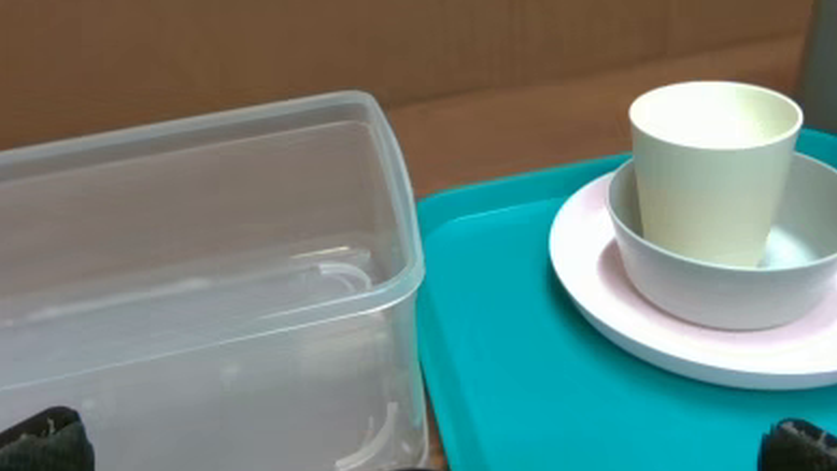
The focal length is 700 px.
**Which is farther from the tips of the gripper's fingers, the teal tray located at (x=601, y=448) or the bowl located at (x=719, y=295)?
A: the teal tray
B: the bowl**
B

**Relative to the teal tray located at (x=601, y=448), where is the cup located at (x=715, y=130) along the camera's left/right, up/down and forward/back axes?
A: 67 millimeters to the left, 136 millimeters up and 50 millimeters forward
B: 67 millimeters to the right, 136 millimeters up and 50 millimeters forward
C: 67 millimeters to the left, 136 millimeters down and 50 millimeters forward
D: 67 millimeters to the right, 136 millimeters down and 50 millimeters forward**
B

